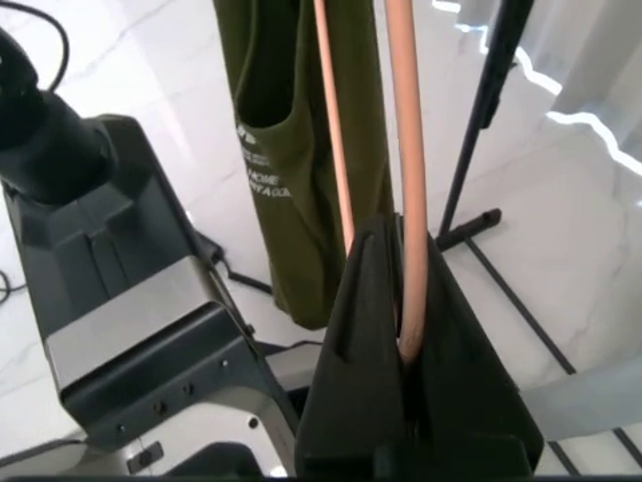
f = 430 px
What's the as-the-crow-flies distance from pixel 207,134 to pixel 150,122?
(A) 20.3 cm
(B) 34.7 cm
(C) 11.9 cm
A
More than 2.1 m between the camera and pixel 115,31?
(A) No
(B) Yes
A
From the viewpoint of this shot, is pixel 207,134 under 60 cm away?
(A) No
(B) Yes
A
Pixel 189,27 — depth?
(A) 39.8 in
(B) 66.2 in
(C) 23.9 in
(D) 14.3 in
B
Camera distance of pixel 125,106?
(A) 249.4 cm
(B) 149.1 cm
B
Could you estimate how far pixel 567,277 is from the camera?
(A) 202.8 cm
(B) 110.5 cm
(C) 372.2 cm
B
